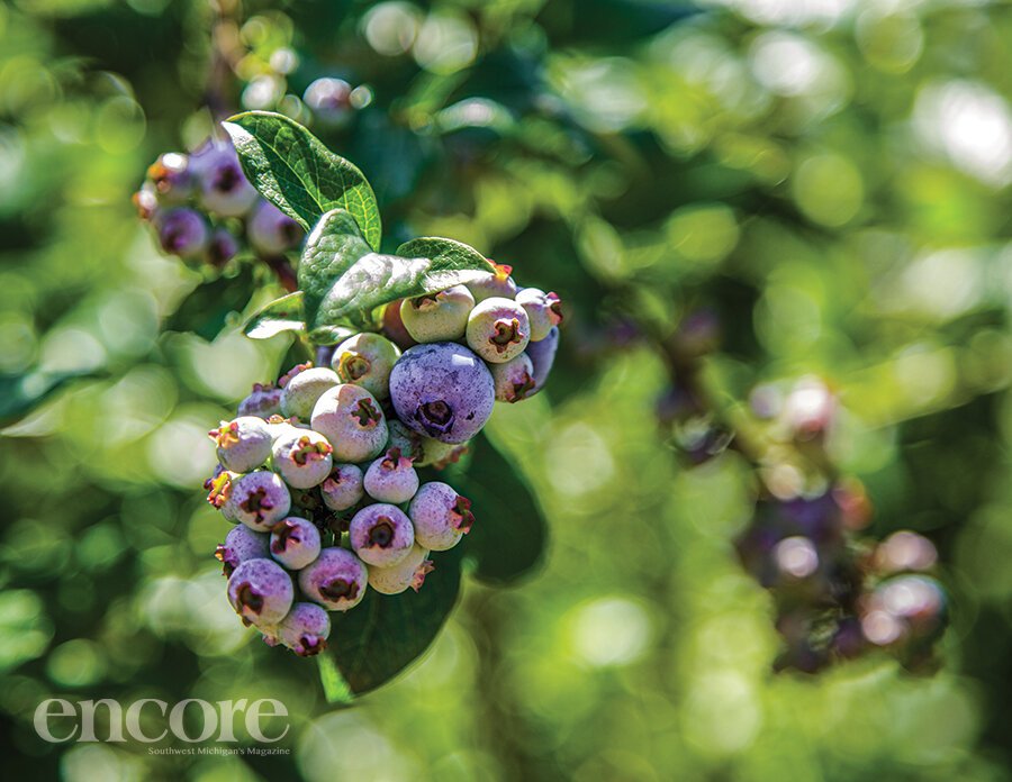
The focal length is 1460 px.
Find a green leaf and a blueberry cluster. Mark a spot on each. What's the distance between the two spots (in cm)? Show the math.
Green leaf: at (398, 280), depth ≈ 19.4 cm
Blueberry cluster: at (368, 455), depth ≈ 20.4 cm
Gap in the image plane ≈ 2.4 cm
Depth gap = 20.4 − 19.4 = 1.0 cm
Distance = √(gap in the image plane² + depth gap²) = √(2.4² + 1.0²) = 2.6 cm
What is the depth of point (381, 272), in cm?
19.5
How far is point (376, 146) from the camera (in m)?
0.275
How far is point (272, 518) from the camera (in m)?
0.199
